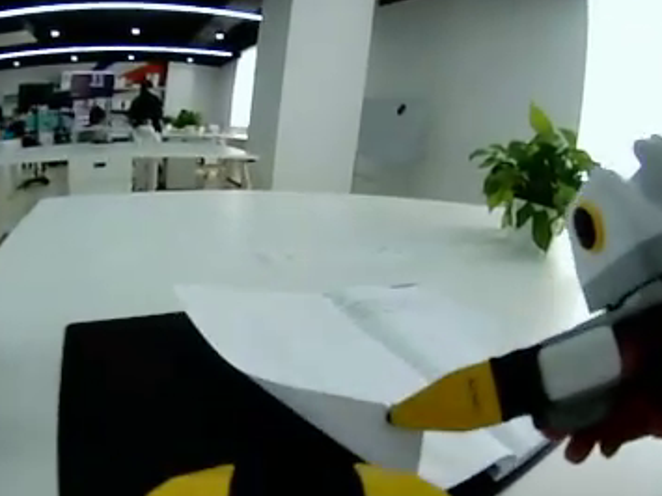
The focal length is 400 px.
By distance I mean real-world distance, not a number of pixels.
Between the spot at pixel x=273, y=51 and the spot at pixel x=340, y=185, the distance is 1.26 m.
The spot at pixel x=519, y=435 has a depth from the camera of 0.26 m.
The direct distance between the spot at pixel x=345, y=129 and the spot at pixel x=133, y=66 works out to 5.09 m.
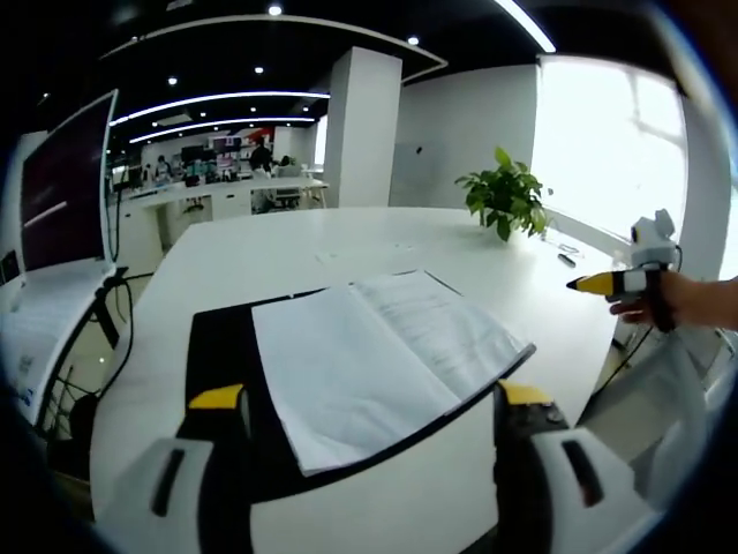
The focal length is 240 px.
Between the spot at pixel x=366, y=166 and the spot at pixel x=378, y=111, the distance is 0.77 m.
The spot at pixel x=366, y=163 has a depth from the camera of 2.78 m.
The direct distance between the spot at pixel x=366, y=163 and the spot at pixel x=310, y=147 works out to 4.58 m.
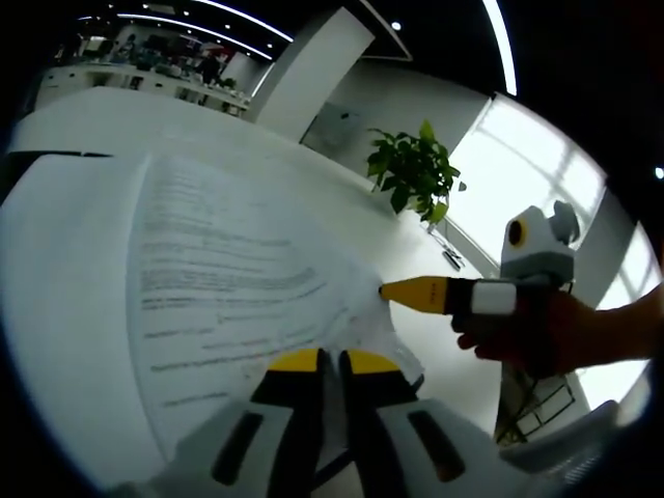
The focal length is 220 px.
Between the spot at pixel x=298, y=216 and the spot at pixel x=219, y=125, the distance is 0.47 m.
The spot at pixel x=431, y=91 has a depth from the camera of 2.22 m.
The direct distance between the spot at pixel x=431, y=91 and the spot at pixel x=282, y=79 works out to 1.97 m.
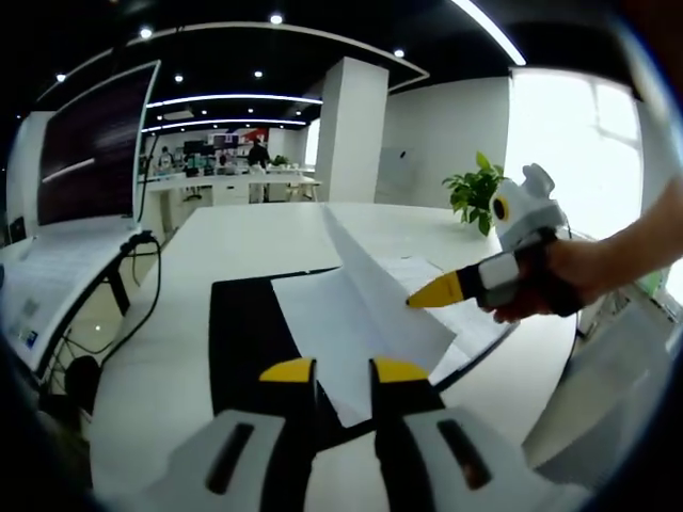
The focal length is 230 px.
Between the spot at pixel x=229, y=122 and the spot at pixel x=485, y=394, the distance is 7.55 m.
The spot at pixel x=503, y=163 has a depth from the camera of 1.99 m.
The direct distance between the spot at pixel x=503, y=138 and the spot at pixel x=310, y=347 works out to 2.97 m.
